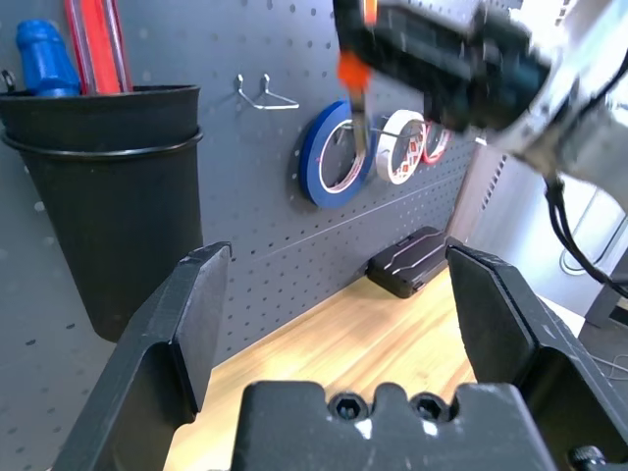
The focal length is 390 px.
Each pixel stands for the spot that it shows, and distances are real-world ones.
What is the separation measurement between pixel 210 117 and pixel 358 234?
0.304 metres

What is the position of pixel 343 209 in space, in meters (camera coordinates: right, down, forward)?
(0.039, -0.033, 0.490)

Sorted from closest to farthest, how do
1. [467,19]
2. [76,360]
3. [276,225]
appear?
[76,360]
[276,225]
[467,19]

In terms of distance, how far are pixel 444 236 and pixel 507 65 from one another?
1.673 feet

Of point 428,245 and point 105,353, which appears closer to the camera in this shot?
point 105,353

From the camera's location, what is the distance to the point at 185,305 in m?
0.090

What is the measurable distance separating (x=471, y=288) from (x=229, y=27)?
0.834ft

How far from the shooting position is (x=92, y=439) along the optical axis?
6.1 centimetres

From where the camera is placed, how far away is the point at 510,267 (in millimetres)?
100

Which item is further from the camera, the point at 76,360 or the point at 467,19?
the point at 467,19

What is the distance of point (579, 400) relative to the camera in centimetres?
7.1

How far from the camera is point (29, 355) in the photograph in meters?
0.266

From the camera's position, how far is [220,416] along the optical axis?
0.378 meters

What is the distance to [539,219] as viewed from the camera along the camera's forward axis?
92.1 cm

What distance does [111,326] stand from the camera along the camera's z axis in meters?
0.196

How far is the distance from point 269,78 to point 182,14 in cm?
8.8

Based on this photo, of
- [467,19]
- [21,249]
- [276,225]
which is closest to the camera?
[21,249]

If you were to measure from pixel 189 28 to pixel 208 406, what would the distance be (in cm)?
33.5

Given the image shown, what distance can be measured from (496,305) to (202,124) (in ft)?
0.837

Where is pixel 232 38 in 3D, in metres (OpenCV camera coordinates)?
(-0.058, -0.142, 0.279)

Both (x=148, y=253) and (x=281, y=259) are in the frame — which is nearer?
(x=148, y=253)

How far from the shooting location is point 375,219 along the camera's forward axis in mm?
568

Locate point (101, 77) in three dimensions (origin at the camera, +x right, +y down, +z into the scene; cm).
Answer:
(-10.5, -7.8, 19.1)
